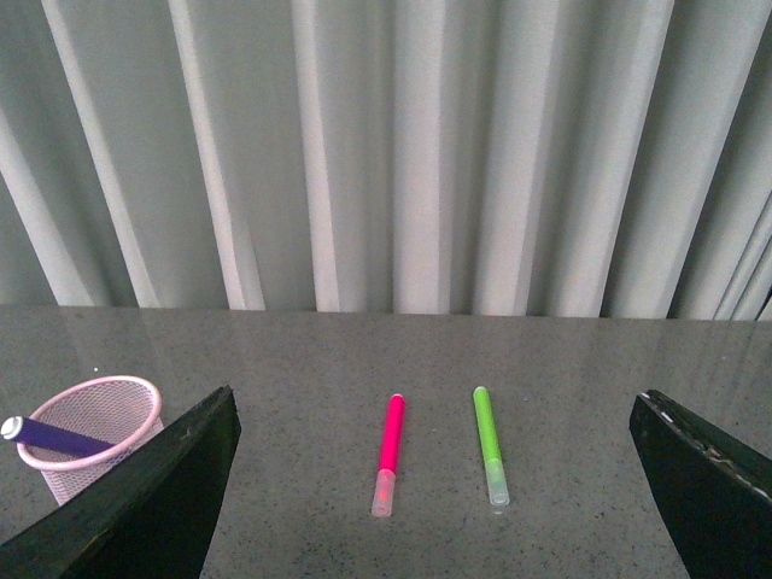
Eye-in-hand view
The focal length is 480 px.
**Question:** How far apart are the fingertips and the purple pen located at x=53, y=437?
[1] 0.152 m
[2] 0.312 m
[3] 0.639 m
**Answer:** 2

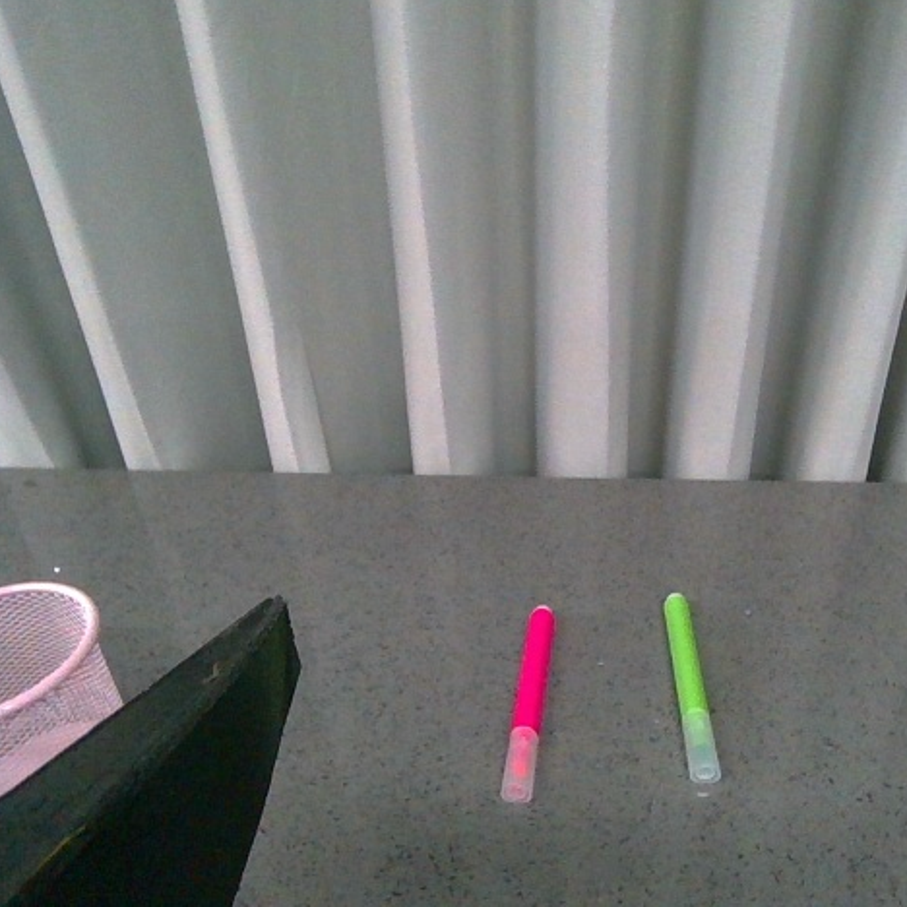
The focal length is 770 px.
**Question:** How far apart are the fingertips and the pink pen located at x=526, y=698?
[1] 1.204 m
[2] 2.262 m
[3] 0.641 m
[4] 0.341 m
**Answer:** 4

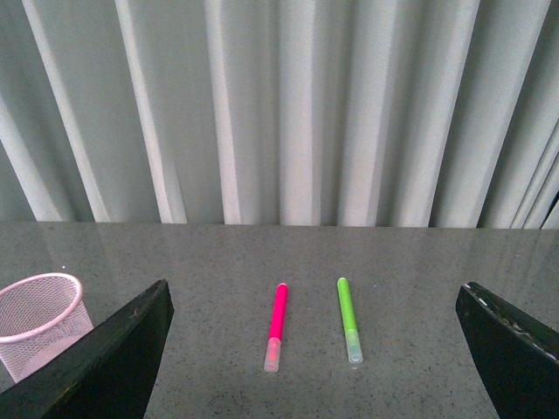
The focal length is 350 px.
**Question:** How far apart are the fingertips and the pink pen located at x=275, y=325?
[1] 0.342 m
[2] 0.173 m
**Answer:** 1

